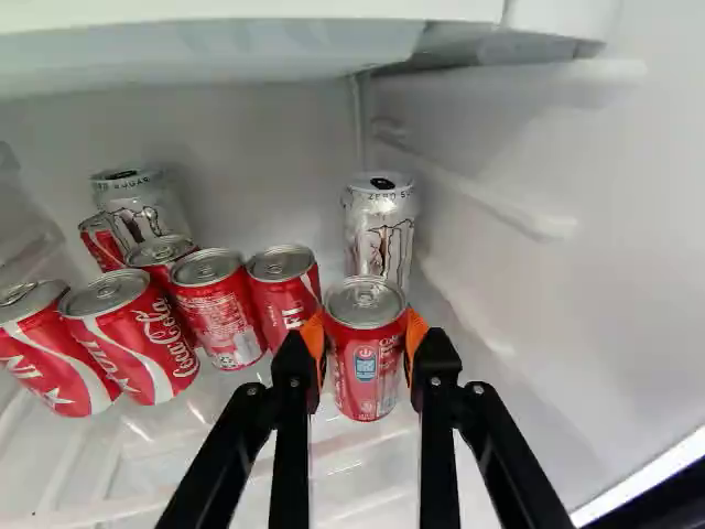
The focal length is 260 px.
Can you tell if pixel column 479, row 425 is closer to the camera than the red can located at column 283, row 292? yes
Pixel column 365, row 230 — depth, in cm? 21 cm
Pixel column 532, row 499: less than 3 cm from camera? no
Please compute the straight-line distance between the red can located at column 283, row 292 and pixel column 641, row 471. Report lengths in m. 0.22 m
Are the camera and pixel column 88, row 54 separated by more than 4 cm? yes
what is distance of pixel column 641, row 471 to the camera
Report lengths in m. 0.12 m
